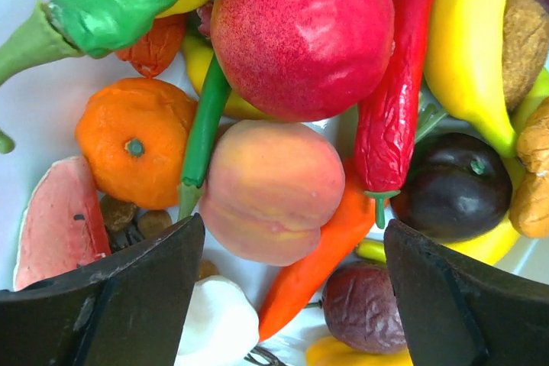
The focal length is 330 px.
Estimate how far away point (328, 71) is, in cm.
11.7
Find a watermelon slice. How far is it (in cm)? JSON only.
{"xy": [62, 234], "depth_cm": 16.1}
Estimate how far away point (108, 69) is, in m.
0.170
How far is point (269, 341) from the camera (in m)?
0.239
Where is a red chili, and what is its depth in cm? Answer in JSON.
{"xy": [389, 117], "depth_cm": 15.2}
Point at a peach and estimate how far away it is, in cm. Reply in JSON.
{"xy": [269, 201], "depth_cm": 15.0}
